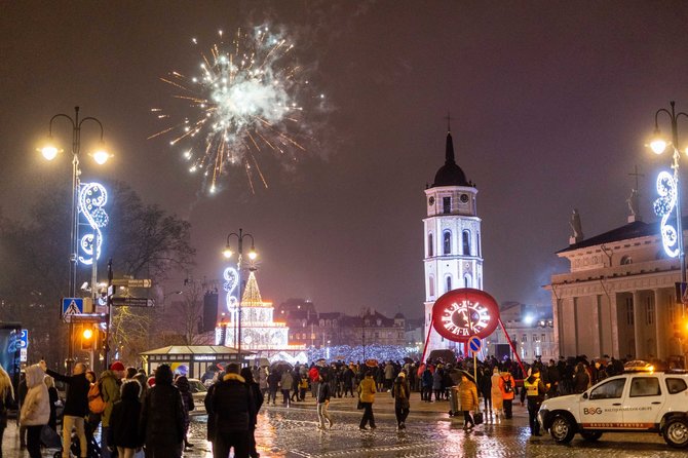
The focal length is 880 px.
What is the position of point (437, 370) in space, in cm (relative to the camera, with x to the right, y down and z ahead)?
(390, 587, 3659)

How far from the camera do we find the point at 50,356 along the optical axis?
48.2m

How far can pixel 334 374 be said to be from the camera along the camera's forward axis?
43.4 m

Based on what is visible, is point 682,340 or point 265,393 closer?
point 682,340

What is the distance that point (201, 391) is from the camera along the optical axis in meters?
34.1

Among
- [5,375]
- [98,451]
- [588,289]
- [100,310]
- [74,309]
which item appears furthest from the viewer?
[588,289]

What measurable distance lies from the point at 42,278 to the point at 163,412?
38.2 m

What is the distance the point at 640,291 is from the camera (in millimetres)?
65625

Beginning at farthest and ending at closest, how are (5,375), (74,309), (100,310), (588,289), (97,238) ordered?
(588,289) → (100,310) → (97,238) → (74,309) → (5,375)

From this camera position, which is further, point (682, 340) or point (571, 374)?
point (571, 374)

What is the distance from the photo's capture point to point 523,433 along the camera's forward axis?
2144 cm

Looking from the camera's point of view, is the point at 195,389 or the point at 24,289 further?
the point at 24,289

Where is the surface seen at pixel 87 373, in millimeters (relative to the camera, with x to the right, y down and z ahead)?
(-4556, 2566, 15664)

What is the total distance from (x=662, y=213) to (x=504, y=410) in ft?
50.1

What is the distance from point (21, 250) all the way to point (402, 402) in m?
31.0

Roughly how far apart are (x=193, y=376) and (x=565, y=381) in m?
16.1

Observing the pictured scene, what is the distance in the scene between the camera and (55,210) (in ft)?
154

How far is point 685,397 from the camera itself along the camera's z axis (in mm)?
17641

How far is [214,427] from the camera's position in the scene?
11211 mm

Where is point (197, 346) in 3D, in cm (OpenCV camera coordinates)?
(-656, 527, 3947)

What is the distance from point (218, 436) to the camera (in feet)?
36.4

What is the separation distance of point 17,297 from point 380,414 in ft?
83.4

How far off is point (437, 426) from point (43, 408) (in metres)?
12.9
